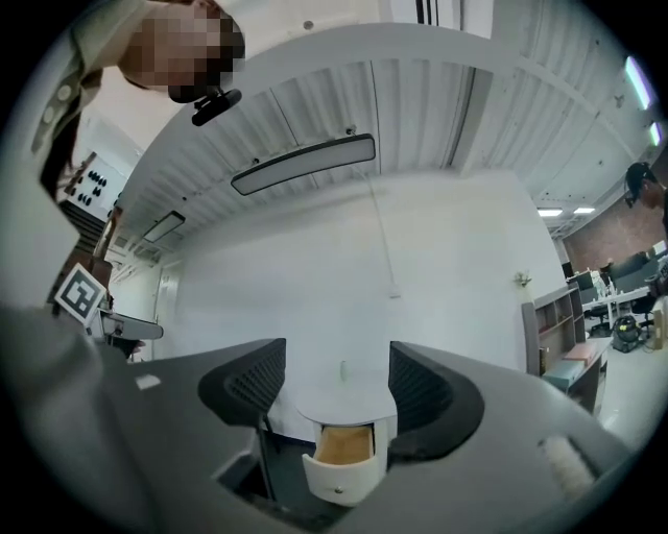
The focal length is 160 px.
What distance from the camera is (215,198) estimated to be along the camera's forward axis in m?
1.541

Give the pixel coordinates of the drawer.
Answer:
(343, 460)

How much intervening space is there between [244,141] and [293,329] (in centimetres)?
162.9

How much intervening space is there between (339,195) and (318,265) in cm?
77.8

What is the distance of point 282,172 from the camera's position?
1.030m

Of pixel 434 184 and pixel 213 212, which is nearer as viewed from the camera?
pixel 434 184

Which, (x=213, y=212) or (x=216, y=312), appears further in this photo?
(x=213, y=212)

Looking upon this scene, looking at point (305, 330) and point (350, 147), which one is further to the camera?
point (305, 330)

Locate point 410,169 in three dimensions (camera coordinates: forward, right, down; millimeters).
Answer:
(1433, 809, -1001)

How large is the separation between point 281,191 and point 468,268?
1.991 meters

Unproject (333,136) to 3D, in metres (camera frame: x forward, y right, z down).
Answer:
(1.089, -0.010, -1.051)

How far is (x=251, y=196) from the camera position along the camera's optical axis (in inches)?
64.19

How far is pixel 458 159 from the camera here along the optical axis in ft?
3.885

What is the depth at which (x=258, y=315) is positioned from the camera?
1.311 m

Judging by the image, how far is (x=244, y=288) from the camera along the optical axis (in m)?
1.432

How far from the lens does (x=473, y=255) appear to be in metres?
1.103

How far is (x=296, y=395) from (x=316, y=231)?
1449mm

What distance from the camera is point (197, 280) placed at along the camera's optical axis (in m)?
1.622
